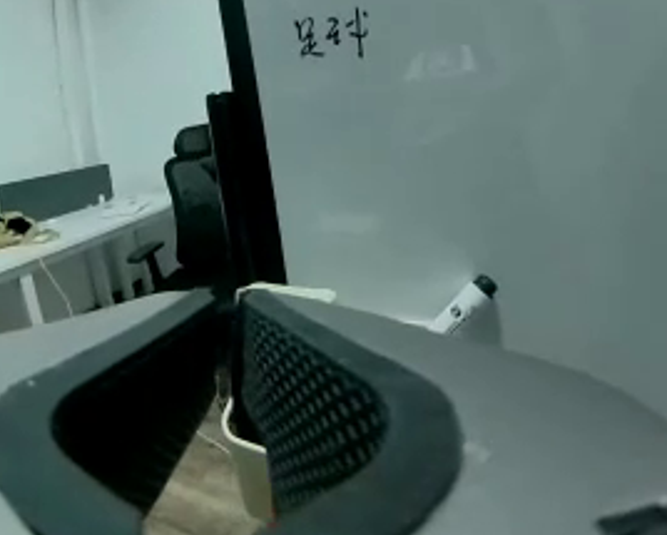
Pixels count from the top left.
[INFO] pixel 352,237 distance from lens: 0.25 m
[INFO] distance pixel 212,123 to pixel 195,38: 2.05 m
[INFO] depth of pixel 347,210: 0.25 m
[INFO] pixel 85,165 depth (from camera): 2.05 m
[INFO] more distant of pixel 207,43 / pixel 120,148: Pixel 120,148
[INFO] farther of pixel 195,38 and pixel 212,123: Pixel 195,38
